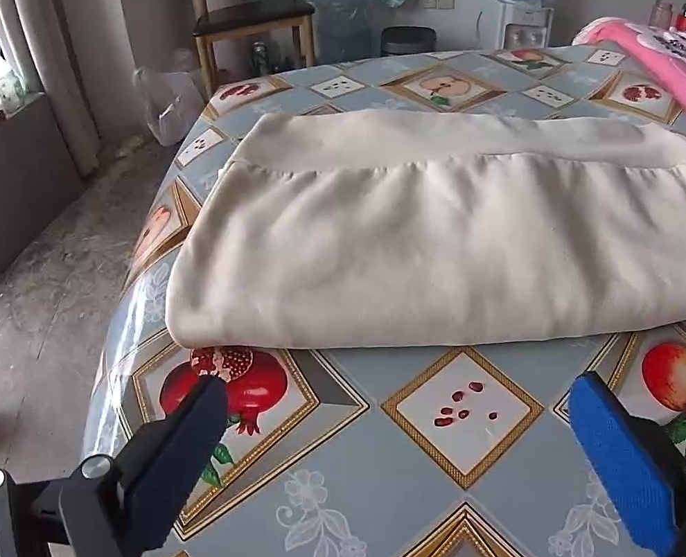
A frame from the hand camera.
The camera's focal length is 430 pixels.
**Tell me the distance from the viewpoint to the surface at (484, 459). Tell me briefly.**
It's about 20.2cm away.

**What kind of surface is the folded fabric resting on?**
A table with a glossy, fruit-patterned cover.

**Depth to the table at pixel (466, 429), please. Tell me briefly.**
Maybe 21.5cm.

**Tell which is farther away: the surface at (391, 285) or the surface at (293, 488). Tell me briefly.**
Probably the surface at (391, 285).

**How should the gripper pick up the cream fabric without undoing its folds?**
Pinch all the layers together and lift slowly.

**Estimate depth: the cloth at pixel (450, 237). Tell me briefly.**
27.6cm.

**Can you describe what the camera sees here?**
A folded cream-colored piece of fabric lies across a table with a glossy cover printed with fruit, and something pink rests at the far right. Two gripper fingers reach in from the bottom corners, one dark and one showing a blue face. Behind the table are a wooden chair with a dark seat, a plastic bag on the floor and a curtain on the left.

